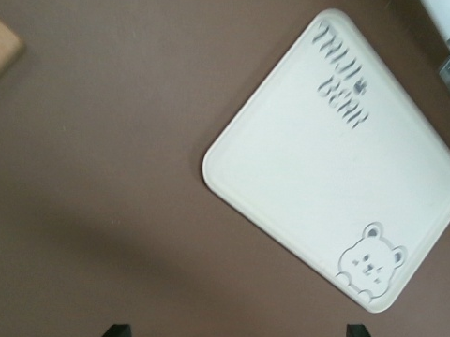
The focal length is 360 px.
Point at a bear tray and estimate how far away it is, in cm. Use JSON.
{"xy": [335, 171], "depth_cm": 49.3}
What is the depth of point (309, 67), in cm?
44.9
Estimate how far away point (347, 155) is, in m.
0.50
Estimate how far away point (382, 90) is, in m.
0.50
